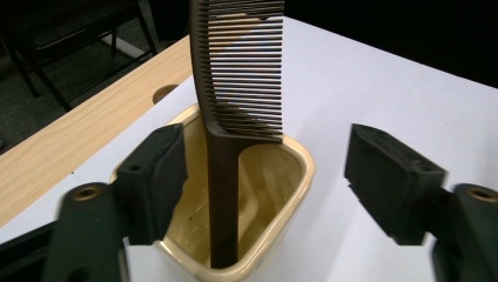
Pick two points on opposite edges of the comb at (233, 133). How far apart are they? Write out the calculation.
Actual span ≈ 4.1 cm
Opposite edges: (206, 133), (281, 133)
Span in the image = 281 - 206 = 75 px
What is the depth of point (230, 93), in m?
0.137
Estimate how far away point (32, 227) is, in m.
0.210
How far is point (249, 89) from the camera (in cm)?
13.5
